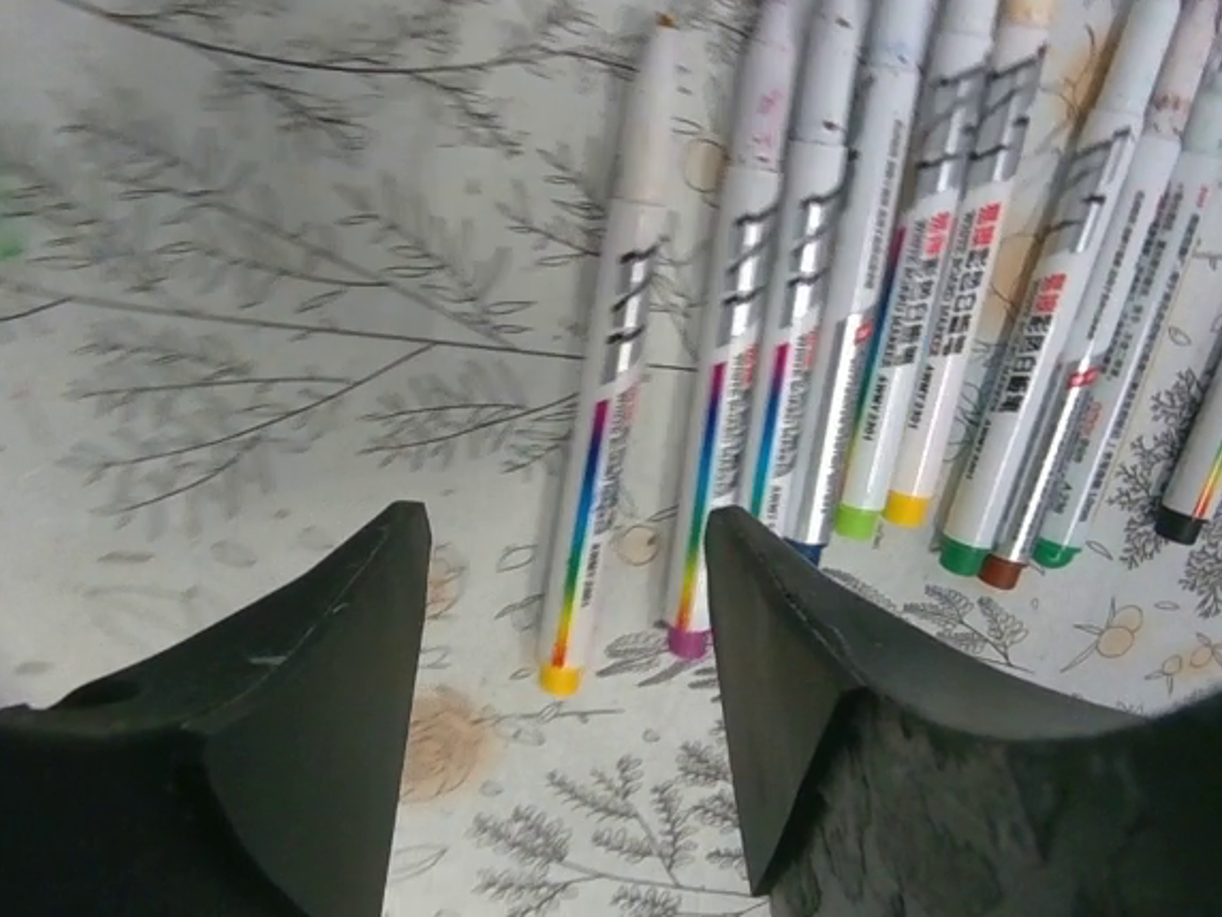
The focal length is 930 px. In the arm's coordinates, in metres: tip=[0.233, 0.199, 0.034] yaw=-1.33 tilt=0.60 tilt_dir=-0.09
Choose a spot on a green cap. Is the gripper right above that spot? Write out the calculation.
Green cap: pixel (962, 558)
Going straight down, the gripper lands at: (532, 456)
Offset right in the image: about 0.093 m
Offset up in the image: about -0.029 m
Image right, in the arm's axes = (cos(yaw), sin(yaw)) = (cos(-1.33), sin(-1.33)) = (0.238, -0.971)
Image up, in the arm's axes = (-sin(yaw), cos(yaw)) = (0.971, 0.238)
Move = offset right * image right + offset up * image up = 0.093 * (0.238, -0.971) + (-0.029) * (0.971, 0.238) = (-0.006, -0.097) m
New position = tip + move = (0.233, 0.199) + (-0.006, -0.097) = (0.227, 0.102) m
Distance to move = sqrt((-0.006)^2 + (-0.097)^2) = 0.097 m
Lined up (within 0.02 m)? 0.097 >= 0.02, so no
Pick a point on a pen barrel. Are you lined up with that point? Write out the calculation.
Pen barrel: pixel (748, 189)
Going straight down, the gripper lands at: (532, 456)
Offset right in the image: about 0.042 m
Offset up in the image: about 0.050 m
Image right, in the arm's axes = (cos(yaw), sin(yaw)) = (cos(-1.33), sin(-1.33)) = (0.238, -0.971)
Image up, in the arm's axes = (-sin(yaw), cos(yaw)) = (0.971, 0.238)
Move = offset right * image right + offset up * image up = 0.042 * (0.238, -0.971) + 0.050 * (0.971, 0.238) = (0.059, -0.029) m
New position = tip + move = (0.233, 0.199) + (0.059, -0.029) = (0.292, 0.170) m
Distance to move = sqrt(0.059^2 + (-0.029)^2) = 0.066 m
Lined up (within 0.02 m)? 0.066 >= 0.02, so no
